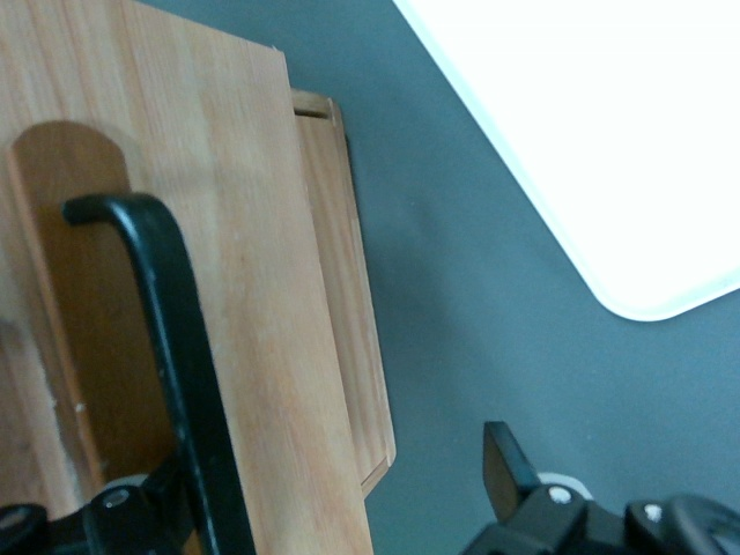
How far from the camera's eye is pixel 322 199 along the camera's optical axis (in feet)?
1.174

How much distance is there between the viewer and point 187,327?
11.3 centimetres

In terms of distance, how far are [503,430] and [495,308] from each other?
0.239 meters

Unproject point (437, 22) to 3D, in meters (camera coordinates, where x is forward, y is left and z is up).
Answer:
(0.326, -0.046, 0.189)

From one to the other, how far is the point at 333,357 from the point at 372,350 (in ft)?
0.619

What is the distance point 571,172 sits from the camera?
0.305 meters

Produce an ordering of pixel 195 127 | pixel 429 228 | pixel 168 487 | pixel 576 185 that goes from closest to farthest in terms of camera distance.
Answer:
pixel 168 487 → pixel 195 127 → pixel 576 185 → pixel 429 228

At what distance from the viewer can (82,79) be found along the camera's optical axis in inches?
5.39

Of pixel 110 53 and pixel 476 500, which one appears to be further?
pixel 476 500

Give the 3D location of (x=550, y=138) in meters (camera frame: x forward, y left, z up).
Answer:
(0.306, -0.121, 0.097)

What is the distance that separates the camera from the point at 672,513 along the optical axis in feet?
0.282

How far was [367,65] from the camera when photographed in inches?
14.42

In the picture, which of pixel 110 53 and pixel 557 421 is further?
pixel 557 421

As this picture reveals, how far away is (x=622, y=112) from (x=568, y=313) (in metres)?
0.142

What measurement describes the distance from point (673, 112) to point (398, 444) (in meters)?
0.355

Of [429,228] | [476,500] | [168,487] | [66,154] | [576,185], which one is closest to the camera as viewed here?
[168,487]

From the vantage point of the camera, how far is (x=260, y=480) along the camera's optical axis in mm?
175

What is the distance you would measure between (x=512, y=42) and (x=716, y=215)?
0.566ft

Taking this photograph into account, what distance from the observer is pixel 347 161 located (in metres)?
0.393

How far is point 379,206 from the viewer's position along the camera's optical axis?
390mm

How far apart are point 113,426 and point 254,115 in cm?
13.5

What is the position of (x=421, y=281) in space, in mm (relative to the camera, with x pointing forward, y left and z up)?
(387, -40, -3)

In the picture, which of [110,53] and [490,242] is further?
[490,242]
